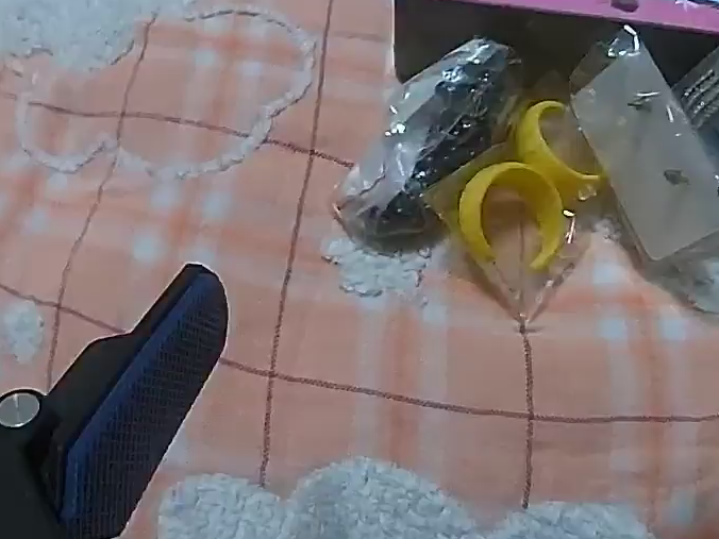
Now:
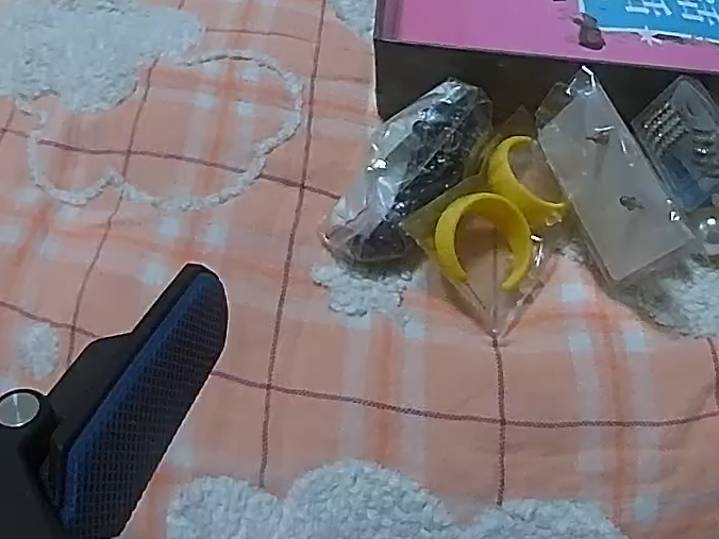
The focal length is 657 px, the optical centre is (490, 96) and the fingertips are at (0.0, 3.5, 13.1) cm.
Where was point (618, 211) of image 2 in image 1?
[660, 185]
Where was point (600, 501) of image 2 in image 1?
[632, 503]
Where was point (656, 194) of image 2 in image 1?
[703, 167]
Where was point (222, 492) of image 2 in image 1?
[219, 492]
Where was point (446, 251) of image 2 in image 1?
[470, 226]
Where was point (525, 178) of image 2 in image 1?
[557, 147]
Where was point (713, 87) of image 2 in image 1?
out of view
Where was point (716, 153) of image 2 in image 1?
out of view
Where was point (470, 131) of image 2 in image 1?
[498, 94]
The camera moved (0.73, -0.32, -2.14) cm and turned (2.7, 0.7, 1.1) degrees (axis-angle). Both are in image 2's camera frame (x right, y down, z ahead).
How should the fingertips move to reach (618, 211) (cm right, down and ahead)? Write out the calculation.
Match in image 1: (660, 185)
Lens distortion: small
With the camera's turn undone = (660, 185) rotated by (-2.7, -0.7, -1.1) degrees = (655, 213)
Shift in x = 655 - 618 = 37 px
Pixels from centre = 655 - 490 = 165 px
Depth = (focal length · move right - pixels from centre · move ahead) / shift = (657 · 0.73 - 165 · (-2.14)) / 37 = (479.61 - (-353.1)) / 37 = 832.71 / 37 = 22.5 cm
Right of the camera ≈ 4.5 cm
Down from the camera ≈ 4.1 cm
Offset = (right, down, depth) - fingertips = (4.5, 4.1, 22.5) - (0.0, 3.5, 13.1) = (4.5, 0.6, 9.4) cm
Is that point where the fingertips would close? no
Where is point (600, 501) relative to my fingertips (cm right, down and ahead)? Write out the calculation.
Match in image 1: (632, 503)
Lens distortion: noticeable, but triangulation still works here
With the camera's turn undone = (632, 503) rotated by (-2.7, -0.7, -1.1) degrees = (636, 543)
Shift in y = 543 - 501 = 42 px
Pixels from centre = 543 - 96 = 447 px
Depth = (focal length · move down - pixels from centre · move ahead) / shift = (657 · (-0.32) - 447 · (-2.14)) / 42 = (-210.24 - (-956.58)) / 42 = 746.34 / 42 = 17.8 cm
Right of the camera ≈ 3.5 cm
Down from the camera ≈ 12.9 cm
Offset = (right, down, depth) - fingertips = (3.5, 12.9, 17.8) - (0.0, 3.5, 13.1) = (3.5, 9.4, 4.7) cm
Is that point where the fingertips would close? no
